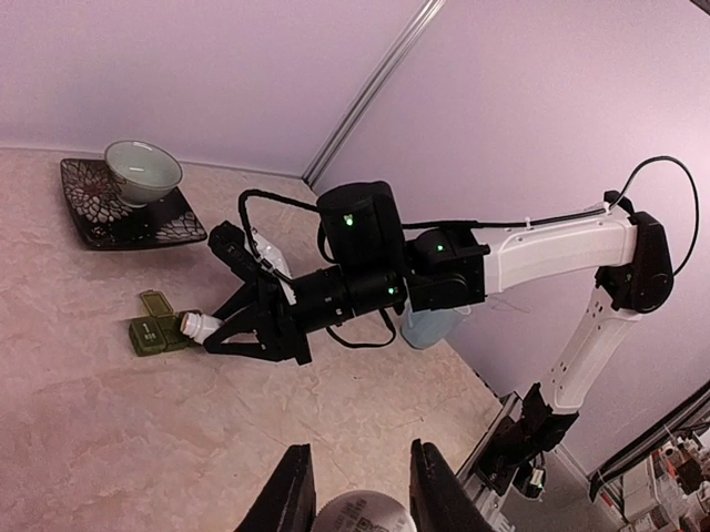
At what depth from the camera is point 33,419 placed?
0.232m

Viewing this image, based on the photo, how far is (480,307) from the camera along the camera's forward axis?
0.811 metres

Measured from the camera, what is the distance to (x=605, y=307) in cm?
41.1

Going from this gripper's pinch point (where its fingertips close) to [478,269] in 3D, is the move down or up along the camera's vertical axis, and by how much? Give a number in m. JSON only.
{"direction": "up", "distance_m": 0.048}

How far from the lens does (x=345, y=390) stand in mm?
502

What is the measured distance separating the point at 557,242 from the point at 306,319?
25.8 centimetres

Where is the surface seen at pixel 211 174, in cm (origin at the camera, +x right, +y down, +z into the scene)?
(-28.2, -17.9, 71.4)

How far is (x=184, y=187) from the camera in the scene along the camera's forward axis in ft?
2.061

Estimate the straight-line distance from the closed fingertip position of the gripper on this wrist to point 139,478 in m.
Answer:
0.280

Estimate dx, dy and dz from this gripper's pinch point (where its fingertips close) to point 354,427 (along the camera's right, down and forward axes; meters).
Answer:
(-0.004, 0.148, 0.363)

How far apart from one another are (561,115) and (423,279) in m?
0.569

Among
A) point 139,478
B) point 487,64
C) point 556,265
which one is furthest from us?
point 487,64

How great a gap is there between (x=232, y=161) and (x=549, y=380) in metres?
0.749

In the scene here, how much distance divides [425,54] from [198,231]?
0.672 meters

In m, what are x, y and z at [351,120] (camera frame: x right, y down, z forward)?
(-0.013, -0.370, 0.947)

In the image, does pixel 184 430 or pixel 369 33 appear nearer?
pixel 184 430

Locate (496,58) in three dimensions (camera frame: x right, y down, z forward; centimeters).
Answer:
(30.7, -45.6, 73.8)

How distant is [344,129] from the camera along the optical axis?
959 millimetres

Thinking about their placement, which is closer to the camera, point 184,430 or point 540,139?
point 184,430

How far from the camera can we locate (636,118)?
1.923ft

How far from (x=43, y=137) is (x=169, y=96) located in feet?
0.769

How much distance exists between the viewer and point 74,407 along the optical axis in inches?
10.55

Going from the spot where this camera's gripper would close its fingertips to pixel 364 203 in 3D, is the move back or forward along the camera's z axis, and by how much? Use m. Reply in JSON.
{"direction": "forward", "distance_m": 0.238}

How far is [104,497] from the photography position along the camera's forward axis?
230mm

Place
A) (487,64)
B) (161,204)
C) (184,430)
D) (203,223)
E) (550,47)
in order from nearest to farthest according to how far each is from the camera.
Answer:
1. (184,430)
2. (161,204)
3. (203,223)
4. (550,47)
5. (487,64)

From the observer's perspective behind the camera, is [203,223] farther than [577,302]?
No

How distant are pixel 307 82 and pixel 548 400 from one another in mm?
764
